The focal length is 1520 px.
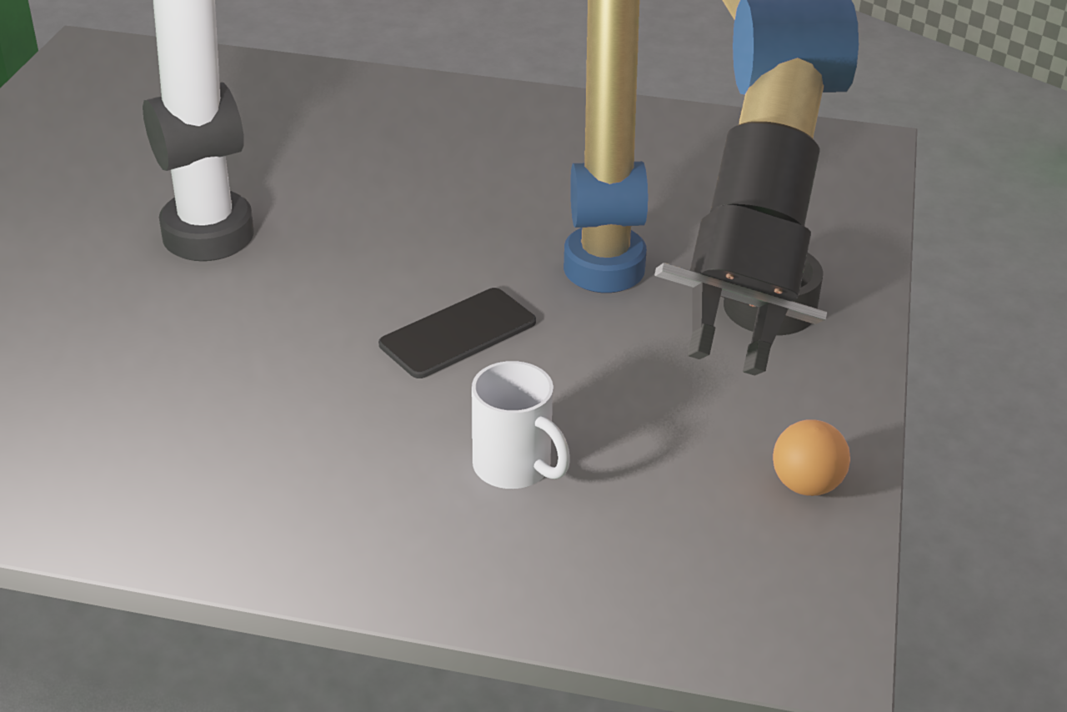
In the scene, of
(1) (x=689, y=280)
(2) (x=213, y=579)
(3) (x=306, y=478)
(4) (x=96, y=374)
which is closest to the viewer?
(1) (x=689, y=280)

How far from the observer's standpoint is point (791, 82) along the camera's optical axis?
1.01m

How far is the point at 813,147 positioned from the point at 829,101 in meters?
2.90

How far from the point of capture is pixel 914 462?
2.76 meters

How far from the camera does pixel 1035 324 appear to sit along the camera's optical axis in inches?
121.74

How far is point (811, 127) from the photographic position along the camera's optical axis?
1016mm

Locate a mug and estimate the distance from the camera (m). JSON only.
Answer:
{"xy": [518, 433], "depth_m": 1.309}

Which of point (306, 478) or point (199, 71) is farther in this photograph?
point (199, 71)

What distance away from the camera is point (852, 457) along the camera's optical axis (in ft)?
4.56

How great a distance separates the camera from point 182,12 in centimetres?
142.6

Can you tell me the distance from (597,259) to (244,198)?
1.292 ft

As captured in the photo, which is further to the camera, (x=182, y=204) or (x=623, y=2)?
(x=182, y=204)

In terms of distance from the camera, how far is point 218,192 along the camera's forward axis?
1590mm

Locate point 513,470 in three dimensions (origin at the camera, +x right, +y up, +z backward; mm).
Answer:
(-18, -101, -1335)

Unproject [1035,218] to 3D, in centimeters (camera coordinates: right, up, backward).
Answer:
(112.3, 30.9, -340.3)

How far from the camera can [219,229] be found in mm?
1598

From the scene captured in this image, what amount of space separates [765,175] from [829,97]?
9.640 feet

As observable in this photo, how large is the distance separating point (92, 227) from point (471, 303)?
441mm
